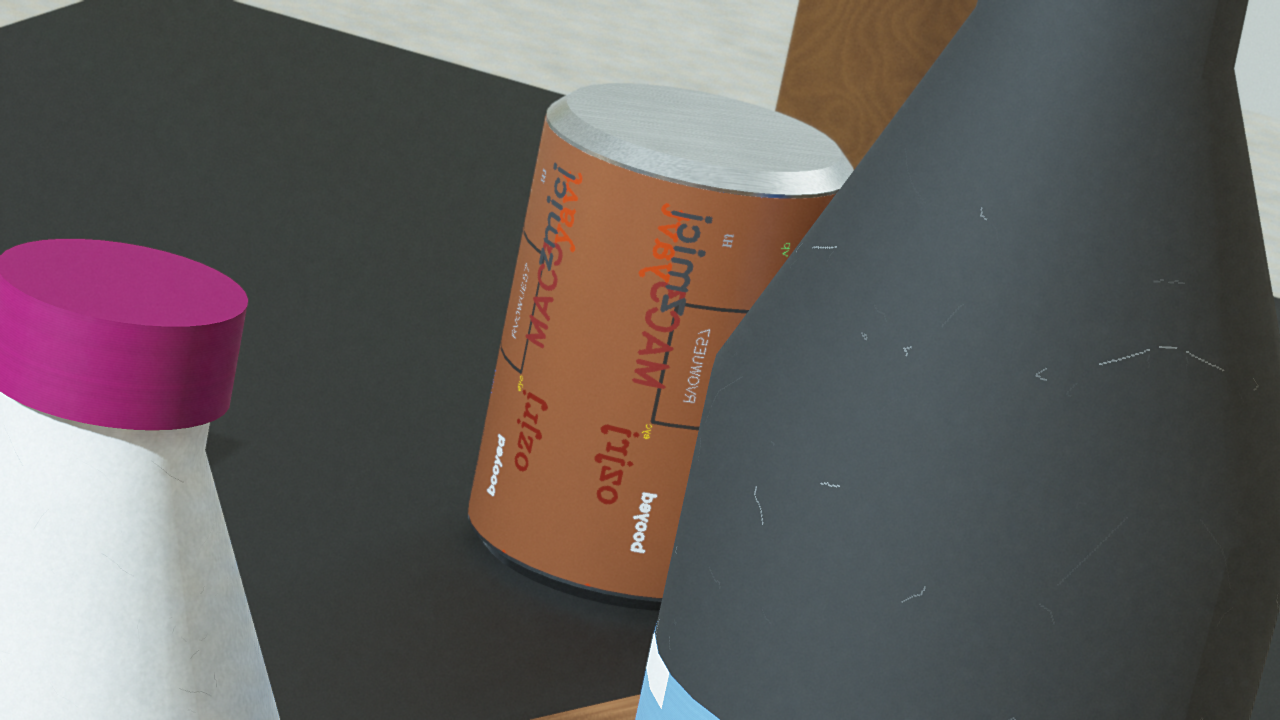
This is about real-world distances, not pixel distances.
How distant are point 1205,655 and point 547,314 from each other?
0.44m

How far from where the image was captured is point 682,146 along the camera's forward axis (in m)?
0.88

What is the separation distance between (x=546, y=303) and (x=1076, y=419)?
0.45 meters

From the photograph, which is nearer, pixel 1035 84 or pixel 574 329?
pixel 1035 84

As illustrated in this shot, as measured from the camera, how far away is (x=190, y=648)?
454 mm

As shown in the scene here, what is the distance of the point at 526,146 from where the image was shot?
1.27 metres

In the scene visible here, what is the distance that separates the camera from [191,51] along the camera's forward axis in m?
1.30

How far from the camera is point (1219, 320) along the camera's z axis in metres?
0.45

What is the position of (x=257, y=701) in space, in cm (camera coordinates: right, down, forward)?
(-4.7, 4.2, 46.5)

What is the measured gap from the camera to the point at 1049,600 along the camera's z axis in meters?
0.44

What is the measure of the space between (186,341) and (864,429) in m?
0.08

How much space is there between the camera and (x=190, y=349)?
17.52 inches

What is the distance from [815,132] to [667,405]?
8.1cm

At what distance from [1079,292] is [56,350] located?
119 millimetres

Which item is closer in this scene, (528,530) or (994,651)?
(994,651)

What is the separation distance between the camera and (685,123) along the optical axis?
89.6cm

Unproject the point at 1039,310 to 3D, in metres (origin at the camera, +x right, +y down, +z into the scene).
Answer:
(0.046, -0.006, 0.443)

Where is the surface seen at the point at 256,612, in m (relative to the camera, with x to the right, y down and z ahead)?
(-0.086, 0.056, 0.853)

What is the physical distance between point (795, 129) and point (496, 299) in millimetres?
213

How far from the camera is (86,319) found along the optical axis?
440mm

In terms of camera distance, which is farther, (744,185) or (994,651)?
(744,185)
